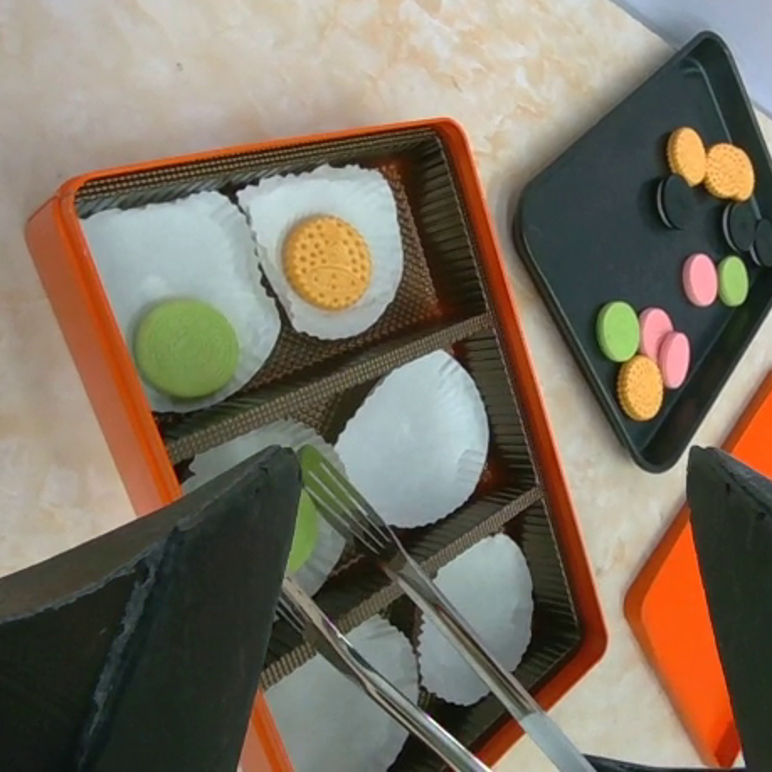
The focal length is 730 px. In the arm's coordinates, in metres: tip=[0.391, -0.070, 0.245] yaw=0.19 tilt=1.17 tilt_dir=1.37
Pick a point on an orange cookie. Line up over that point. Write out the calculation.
Orange cookie: pixel (327, 249)
Going straight down, the gripper lands at: (139, 469)
Gap right in the image ≈ 0.076 m
Gap up in the image ≈ 0.110 m
Image right, in the arm's axes = (cos(yaw), sin(yaw)) = (cos(0.19), sin(0.19)) = (0.982, 0.189)
Image up, in the arm's axes = (-sin(yaw), cos(yaw)) = (-0.189, 0.982)
Move = gap right * image right + gap up * image up = 0.076 * (0.982, 0.189) + 0.110 * (-0.189, 0.982) = (0.054, 0.122) m
New position = tip + move = (0.391, -0.070) + (0.054, 0.122) = (0.445, 0.052) m
Length of the move = sqrt(0.054^2 + 0.122^2) = 0.133 m
Already lined up (within 0.02 m)? 0.133 >= 0.02, so no
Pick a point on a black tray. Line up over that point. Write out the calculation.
Black tray: pixel (599, 249)
Going straight down, the gripper lands at: (139, 469)
Gap right in the image ≈ 0.307 m
Gap up in the image ≈ 0.164 m
Image right, in the arm's axes = (cos(yaw), sin(yaw)) = (cos(0.19), sin(0.19)) = (0.982, 0.189)
Image up, in the arm's axes = (-sin(yaw), cos(yaw)) = (-0.189, 0.982)
Move = gap right * image right + gap up * image up = 0.307 * (0.982, 0.189) + 0.164 * (-0.189, 0.982) = (0.270, 0.219) m
New position = tip + move = (0.391, -0.070) + (0.270, 0.219) = (0.661, 0.149) m
Length of the move = sqrt(0.270^2 + 0.219^2) = 0.348 m
Already lined up (within 0.02 m)? 0.348 >= 0.02, so no
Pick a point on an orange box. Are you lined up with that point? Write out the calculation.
Orange box: pixel (54, 226)
Going straight down, the gripper lands at: (139, 469)
Gap right in the image ≈ -0.050 m
Gap up in the image ≈ 0.083 m
Image right, in the arm's axes = (cos(yaw), sin(yaw)) = (cos(0.19), sin(0.19)) = (0.982, 0.189)
Image up, in the arm's axes = (-sin(yaw), cos(yaw)) = (-0.189, 0.982)
Move = gap right * image right + gap up * image up = -0.050 * (0.982, 0.189) + 0.083 * (-0.189, 0.982) = (-0.065, 0.072) m
New position = tip + move = (0.391, -0.070) + (-0.065, 0.072) = (0.326, 0.002) m
Length of the move = sqrt((-0.065)^2 + 0.072^2) = 0.097 m
Lined up (within 0.02 m)? 0.097 >= 0.02, so no
